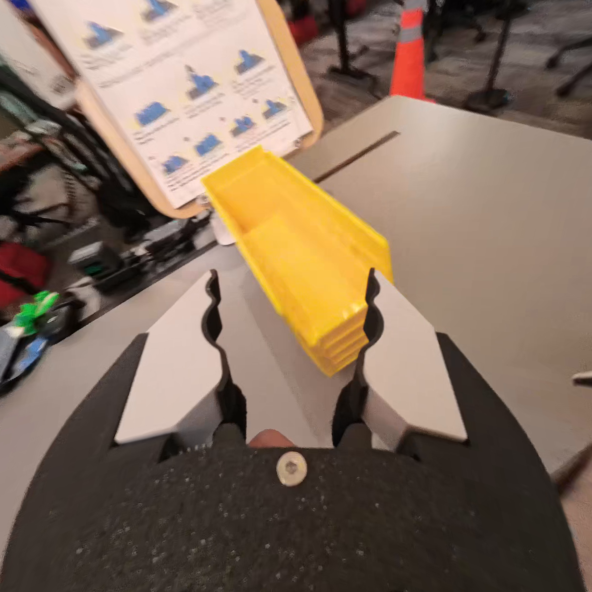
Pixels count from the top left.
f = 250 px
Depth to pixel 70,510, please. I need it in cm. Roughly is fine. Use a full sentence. In camera coordinates, pixel 70,510 has a depth of 5 cm.
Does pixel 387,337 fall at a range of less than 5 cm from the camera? nope
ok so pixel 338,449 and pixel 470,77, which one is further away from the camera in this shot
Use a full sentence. In this photo, of pixel 338,449 and pixel 470,77, the more distant one is pixel 470,77.
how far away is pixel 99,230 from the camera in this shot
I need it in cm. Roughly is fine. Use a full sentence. From the lens, pixel 99,230 is about 217 cm away.
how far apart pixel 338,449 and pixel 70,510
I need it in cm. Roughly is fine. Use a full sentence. The Euclidean distance from pixel 338,449 to pixel 70,510 measures 5 cm.
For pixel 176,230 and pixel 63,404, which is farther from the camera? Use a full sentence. Comparing how far pixel 176,230 and pixel 63,404 are from the camera, the farther is pixel 176,230.
